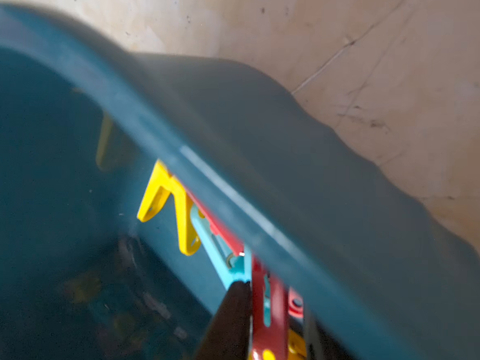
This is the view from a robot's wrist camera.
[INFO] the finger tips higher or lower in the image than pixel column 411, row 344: higher
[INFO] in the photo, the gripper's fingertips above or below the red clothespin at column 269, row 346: above
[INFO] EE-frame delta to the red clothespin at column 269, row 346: 0.1 centimeters left, 0.2 centimeters down and 1.2 centimeters back
